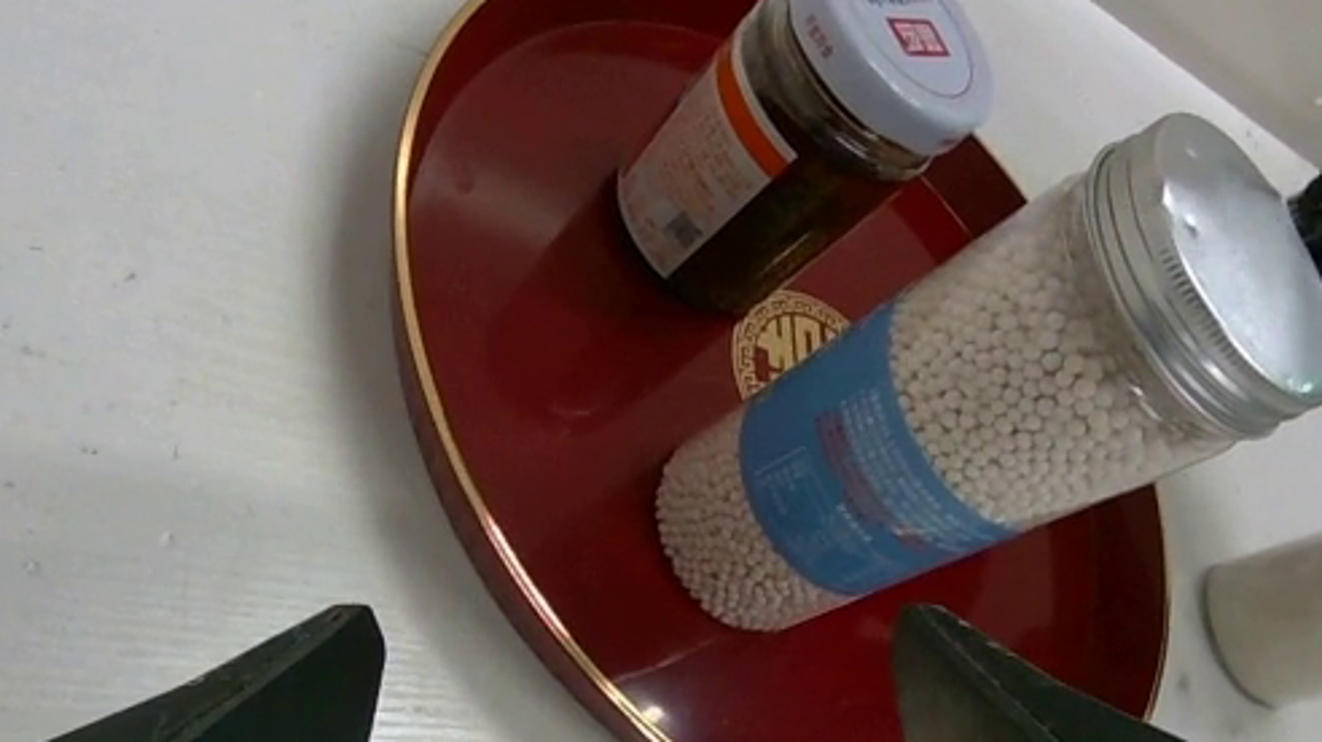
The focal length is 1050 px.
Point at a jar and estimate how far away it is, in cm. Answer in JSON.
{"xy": [850, 79], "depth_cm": 24.2}
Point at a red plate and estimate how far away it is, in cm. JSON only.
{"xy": [557, 377], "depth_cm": 27.9}
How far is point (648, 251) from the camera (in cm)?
30.2
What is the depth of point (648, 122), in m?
0.338
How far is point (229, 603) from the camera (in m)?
0.213
